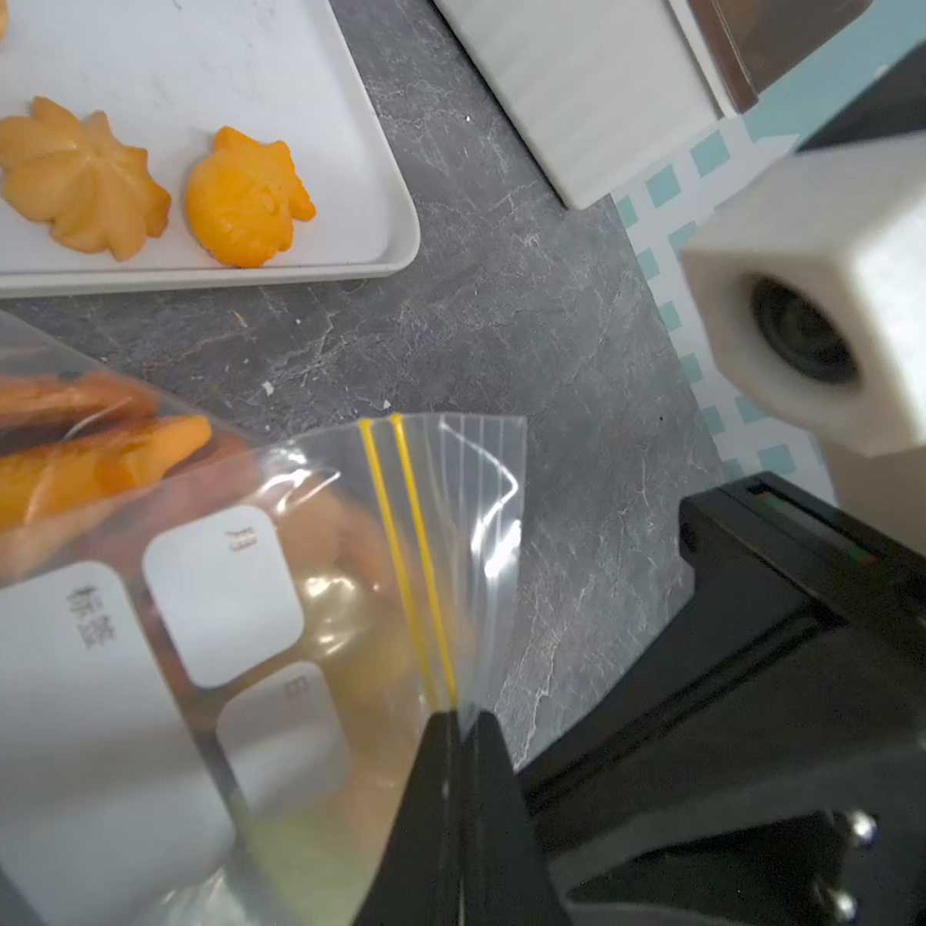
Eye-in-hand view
Is the ziploc bag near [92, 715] located on the left relative to the gripper in this image? True or false? True.
i need the depth for the ziploc bag
Measure in millimeters. 84
